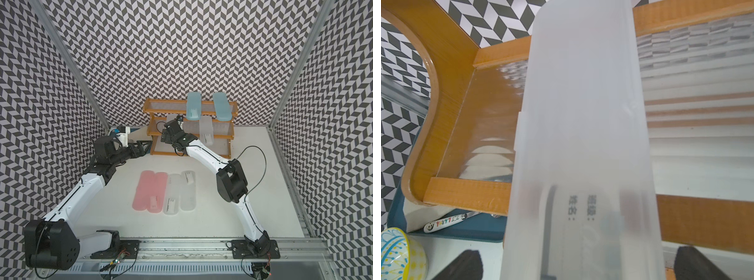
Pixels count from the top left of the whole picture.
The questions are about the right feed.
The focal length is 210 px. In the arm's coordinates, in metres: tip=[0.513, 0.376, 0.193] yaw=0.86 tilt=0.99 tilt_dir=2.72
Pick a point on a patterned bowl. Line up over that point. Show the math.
Patterned bowl: at (387, 271)
Where the gripper would land: (577, 254)
Error right in the image ≈ -0.386 m
Error up in the image ≈ -0.035 m
Image right, in the arm's axes = (cos(yaw), sin(yaw)) = (cos(0.86), sin(0.86)) = (0.652, 0.758)
Image up, in the arm's axes = (-sin(yaw), cos(yaw)) = (-0.758, 0.652)
Move = error right × image right + error up × image up = -0.386 × (0.652, 0.758) + (-0.035) × (-0.758, 0.652) = (-0.225, -0.315) m
New position = tip + move = (0.513, 0.376) + (-0.225, -0.315) = (0.288, 0.061) m
Distance to move = √((-0.225)² + (-0.315)²) = 0.387 m
Already lined up (within 0.02 m)? 0.387 ≥ 0.02, so no
